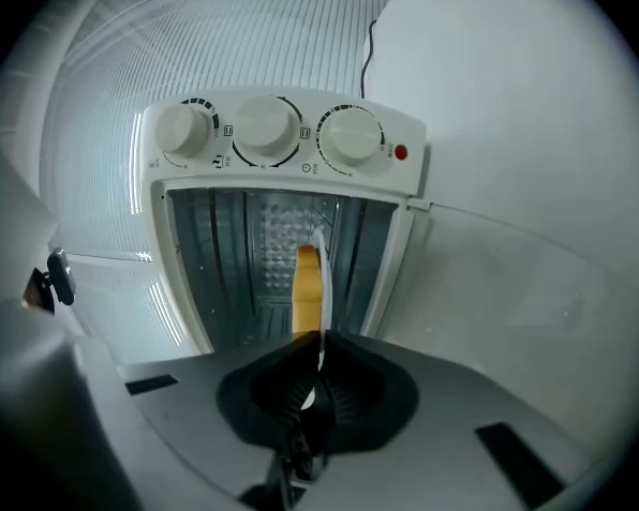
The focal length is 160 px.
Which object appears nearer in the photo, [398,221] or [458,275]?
[458,275]

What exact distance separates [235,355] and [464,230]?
0.561 feet

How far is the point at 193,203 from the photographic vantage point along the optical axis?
0.142m

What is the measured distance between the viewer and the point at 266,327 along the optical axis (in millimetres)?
374

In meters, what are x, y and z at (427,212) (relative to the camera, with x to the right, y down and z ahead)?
(0.100, -0.039, 0.131)

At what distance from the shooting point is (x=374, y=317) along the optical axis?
19.0 centimetres

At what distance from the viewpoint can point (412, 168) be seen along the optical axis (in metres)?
0.113

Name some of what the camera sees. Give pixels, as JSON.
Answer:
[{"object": "thin white plate", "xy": [321, 245]}]

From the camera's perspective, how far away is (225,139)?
0.289 ft

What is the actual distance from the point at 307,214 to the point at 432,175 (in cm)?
26.2

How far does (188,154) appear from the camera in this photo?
0.083 metres

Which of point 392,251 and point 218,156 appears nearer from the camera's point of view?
point 218,156

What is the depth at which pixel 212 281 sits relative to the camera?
0.203 m

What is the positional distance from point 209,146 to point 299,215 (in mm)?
266

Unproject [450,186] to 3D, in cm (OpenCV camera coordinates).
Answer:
(11.4, -5.9, 11.1)

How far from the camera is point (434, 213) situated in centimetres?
13.1

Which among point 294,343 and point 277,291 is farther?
point 277,291

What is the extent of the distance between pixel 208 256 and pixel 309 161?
0.176 meters
